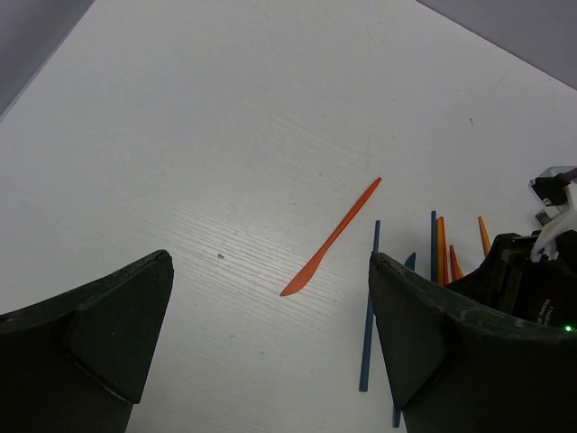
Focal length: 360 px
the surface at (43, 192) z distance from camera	33.8 centimetres.
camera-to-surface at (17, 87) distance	36.3 centimetres.
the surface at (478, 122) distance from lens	51.0 centimetres.
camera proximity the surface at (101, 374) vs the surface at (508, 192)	The surface at (101, 374).
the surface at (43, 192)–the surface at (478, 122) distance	55.6 centimetres.
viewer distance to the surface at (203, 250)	36.1 centimetres.
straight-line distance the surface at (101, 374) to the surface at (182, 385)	25.9 centimetres.
